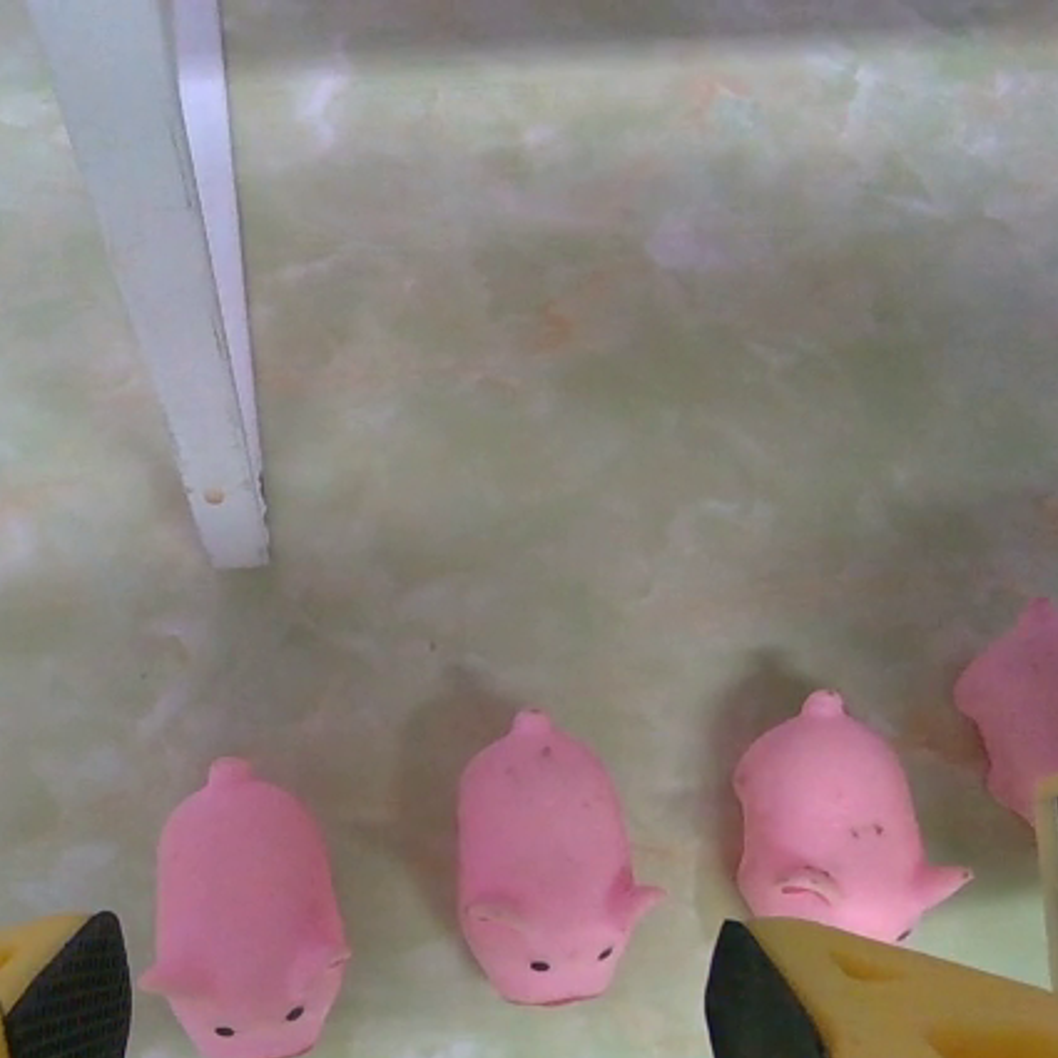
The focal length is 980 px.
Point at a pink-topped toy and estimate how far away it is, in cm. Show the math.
Position in the image: (252, 952)
Opposite edges: (158, 903), (343, 928)
Span in pixels = √((343 − 158)² + (928 − 903)²) = 187 px
Physical span ≈ 3.0 cm
Depth = focal length × physical span / span in pixels = 980 × 3.0 / 187 = 15.7 cm
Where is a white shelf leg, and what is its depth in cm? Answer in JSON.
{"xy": [143, 113], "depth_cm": 9.8}
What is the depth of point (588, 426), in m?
0.221
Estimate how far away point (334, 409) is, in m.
0.218
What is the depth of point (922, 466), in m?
0.224
